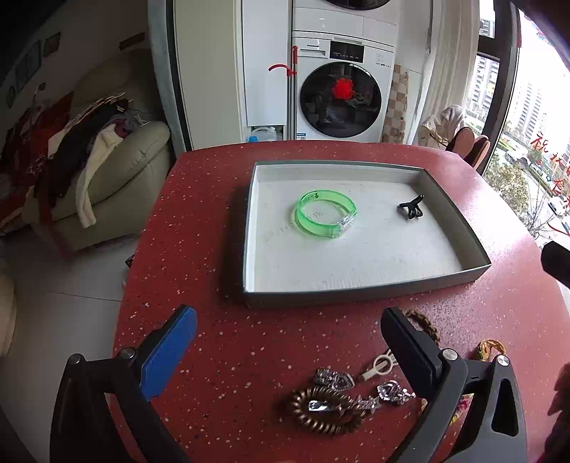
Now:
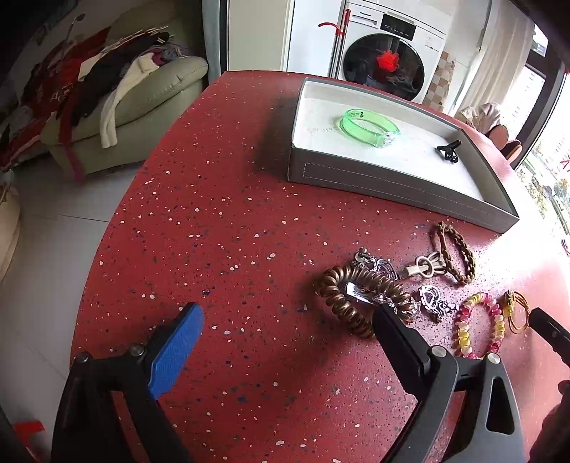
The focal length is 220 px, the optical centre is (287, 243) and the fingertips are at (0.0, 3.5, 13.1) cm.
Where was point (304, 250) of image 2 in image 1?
[272, 376]
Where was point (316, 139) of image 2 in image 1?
[272, 250]
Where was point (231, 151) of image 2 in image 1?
[196, 277]
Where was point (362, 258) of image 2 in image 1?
[321, 378]
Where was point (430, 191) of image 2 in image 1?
[386, 290]
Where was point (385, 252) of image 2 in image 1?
[344, 360]
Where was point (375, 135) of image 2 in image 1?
[330, 228]
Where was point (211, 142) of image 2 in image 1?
[177, 265]
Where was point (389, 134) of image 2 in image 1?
[345, 219]
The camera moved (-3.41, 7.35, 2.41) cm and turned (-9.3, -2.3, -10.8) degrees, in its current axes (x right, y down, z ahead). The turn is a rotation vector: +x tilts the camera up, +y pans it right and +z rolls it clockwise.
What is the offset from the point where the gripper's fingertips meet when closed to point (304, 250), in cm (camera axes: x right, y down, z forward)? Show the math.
In image 1: (272, 376)
Lens distortion: too large to triangulate
Depth by eye ≈ 14.7 cm
Right of the camera = (x - centre x) * depth / focal length = (304 - 287) * 14.7 / 220 = 1.1 cm
Down from the camera = (y - centre y) * depth / focal length = (250 - 243) * 14.7 / 220 = 0.5 cm
Offset = (right, down, depth) - fingertips = (1.1, 0.5, 14.7) - (0.0, 3.5, 13.1) = (1.1, -3.0, 1.6) cm
Would the fingertips close on that exact spot? no
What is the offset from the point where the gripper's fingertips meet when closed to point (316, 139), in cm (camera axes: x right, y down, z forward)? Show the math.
In image 1: (272, 250)
Lens distortion: too large to triangulate
Depth by eye ≈ 21.1 cm
Right of the camera ≈ 3.0 cm
Down from the camera ≈ -10.9 cm
Offset = (right, down, depth) - fingertips = (3.0, -10.9, 21.1) - (0.0, 3.5, 13.1) = (3.0, -14.4, 8.0) cm
Would the fingertips close on that exact spot? no
